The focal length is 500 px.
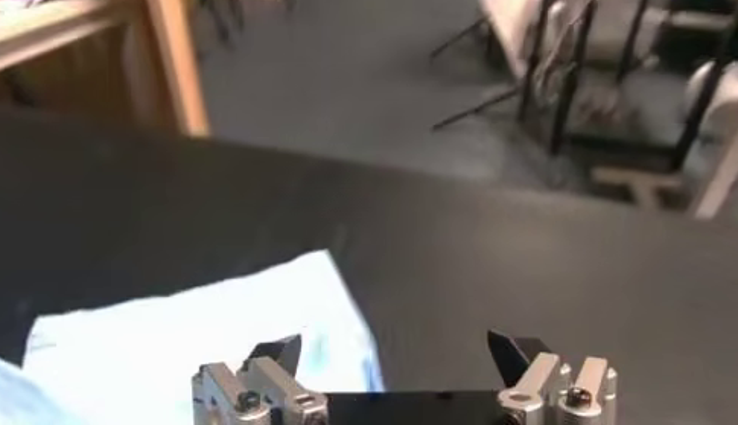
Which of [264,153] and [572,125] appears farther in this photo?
[572,125]

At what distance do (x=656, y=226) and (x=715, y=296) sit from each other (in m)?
0.069

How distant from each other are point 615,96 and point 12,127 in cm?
260.6

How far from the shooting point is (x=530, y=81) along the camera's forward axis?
2.010 metres

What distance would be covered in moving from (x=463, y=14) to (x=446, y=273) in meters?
4.034

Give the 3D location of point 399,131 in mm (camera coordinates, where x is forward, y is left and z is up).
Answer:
(2268, -137, 361)

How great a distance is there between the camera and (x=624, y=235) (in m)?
0.342

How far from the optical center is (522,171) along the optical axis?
1.988 m

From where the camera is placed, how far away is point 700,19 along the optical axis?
10.042 ft

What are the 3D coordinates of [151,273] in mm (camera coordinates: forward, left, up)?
(302, 131, -37)

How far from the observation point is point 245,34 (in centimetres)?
336.2

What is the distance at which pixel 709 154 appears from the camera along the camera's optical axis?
2.119 meters

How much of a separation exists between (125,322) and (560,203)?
0.300 m

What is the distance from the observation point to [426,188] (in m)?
0.383

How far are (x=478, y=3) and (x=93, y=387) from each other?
14.833ft

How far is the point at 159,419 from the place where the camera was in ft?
0.723

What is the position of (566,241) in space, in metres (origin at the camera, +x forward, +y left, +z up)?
(0.334, -0.133, -0.019)

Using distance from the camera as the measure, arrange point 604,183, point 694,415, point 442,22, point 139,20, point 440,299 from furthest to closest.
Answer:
point 442,22, point 604,183, point 139,20, point 440,299, point 694,415

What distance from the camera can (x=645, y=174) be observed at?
1.976 meters

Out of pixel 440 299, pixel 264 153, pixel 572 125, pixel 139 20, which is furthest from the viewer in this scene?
pixel 572 125

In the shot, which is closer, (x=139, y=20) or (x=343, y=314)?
(x=343, y=314)

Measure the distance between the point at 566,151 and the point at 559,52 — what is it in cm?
47.3

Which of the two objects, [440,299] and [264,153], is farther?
[264,153]
